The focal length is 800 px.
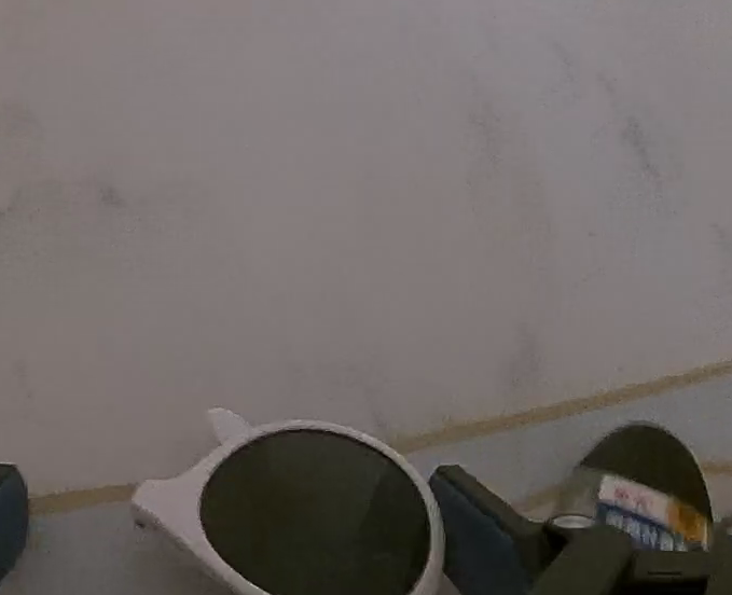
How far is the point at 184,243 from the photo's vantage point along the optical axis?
212 mm

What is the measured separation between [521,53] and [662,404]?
0.16 meters

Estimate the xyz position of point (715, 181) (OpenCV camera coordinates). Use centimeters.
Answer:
(13.2, -4.2, 28.1)

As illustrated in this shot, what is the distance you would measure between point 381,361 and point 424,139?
0.09 m

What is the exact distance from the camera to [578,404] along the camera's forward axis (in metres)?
0.20

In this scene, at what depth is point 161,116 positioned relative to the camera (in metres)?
0.24

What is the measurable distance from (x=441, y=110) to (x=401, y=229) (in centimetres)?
6.3

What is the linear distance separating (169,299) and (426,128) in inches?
4.36

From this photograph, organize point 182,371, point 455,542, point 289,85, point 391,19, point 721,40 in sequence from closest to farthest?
point 455,542
point 182,371
point 289,85
point 391,19
point 721,40

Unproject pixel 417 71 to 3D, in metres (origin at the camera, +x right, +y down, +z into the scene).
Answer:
(0.020, -0.081, 0.286)

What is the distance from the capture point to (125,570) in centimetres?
15.1

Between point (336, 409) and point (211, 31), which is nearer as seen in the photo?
point (336, 409)

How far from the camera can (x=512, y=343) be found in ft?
0.69

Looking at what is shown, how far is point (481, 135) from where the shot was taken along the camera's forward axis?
0.27m

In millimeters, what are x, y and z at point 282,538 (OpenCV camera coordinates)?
(-14, 43, 141)

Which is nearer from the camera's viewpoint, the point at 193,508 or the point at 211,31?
the point at 193,508

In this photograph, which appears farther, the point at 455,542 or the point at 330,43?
the point at 330,43

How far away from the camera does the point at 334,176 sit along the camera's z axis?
0.786ft

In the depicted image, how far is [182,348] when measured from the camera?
0.19 meters

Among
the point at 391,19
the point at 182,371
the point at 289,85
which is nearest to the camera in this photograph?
the point at 182,371

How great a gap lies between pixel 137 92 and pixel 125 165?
3.7cm

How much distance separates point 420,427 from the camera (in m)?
0.19

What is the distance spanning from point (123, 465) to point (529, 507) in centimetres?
9.2
